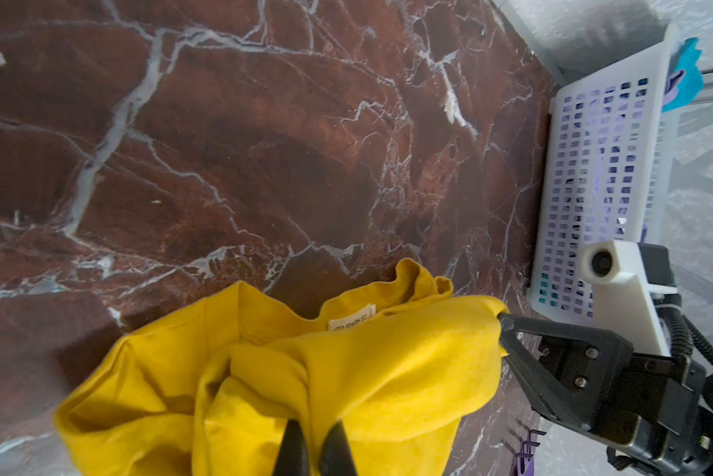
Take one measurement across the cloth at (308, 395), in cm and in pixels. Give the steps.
Real span ~ 16.7 cm
Endpoints: (70, 395), (492, 395)
Apparent span = 492 - 70 = 422 px
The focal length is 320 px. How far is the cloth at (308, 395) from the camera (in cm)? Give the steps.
Depth = focal length * real span / apparent span = 320 * 16.7 / 422 = 12.7 cm
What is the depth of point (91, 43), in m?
0.113
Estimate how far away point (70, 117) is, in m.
0.112
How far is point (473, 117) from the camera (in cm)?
29.4
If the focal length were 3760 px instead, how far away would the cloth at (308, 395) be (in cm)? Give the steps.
Depth = focal length * real span / apparent span = 3760 * 16.7 / 422 = 148.8 cm
